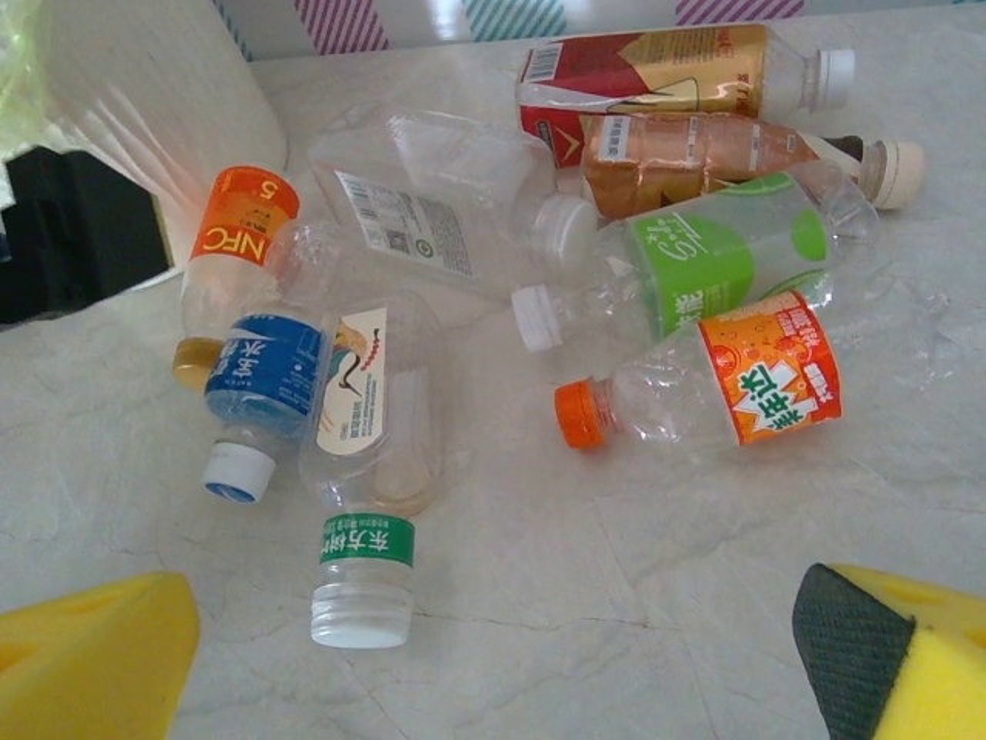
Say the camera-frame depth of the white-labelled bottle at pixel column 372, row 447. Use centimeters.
26.0 centimeters

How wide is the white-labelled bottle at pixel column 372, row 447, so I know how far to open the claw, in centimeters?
6.6 centimeters

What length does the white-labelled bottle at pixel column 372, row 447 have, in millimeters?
158 millimeters

